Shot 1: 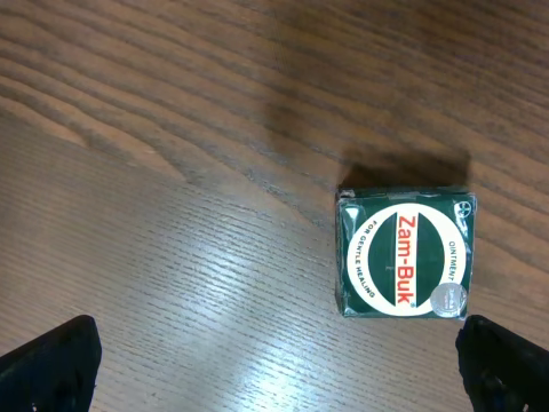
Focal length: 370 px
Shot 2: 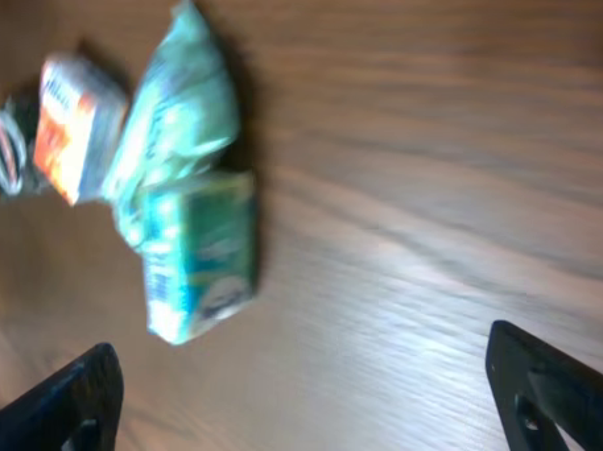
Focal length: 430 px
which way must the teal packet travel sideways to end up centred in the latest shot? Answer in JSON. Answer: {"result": "right"}
